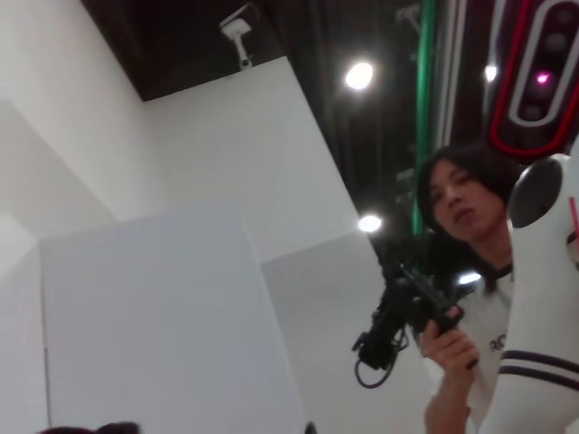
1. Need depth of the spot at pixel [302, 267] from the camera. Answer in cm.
203.6
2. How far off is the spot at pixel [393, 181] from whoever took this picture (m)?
4.512
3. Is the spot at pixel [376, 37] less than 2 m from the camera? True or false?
False.
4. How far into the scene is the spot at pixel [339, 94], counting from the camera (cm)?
377.8
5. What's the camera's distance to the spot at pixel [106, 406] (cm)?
88.6
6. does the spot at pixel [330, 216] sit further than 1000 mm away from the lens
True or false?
True.
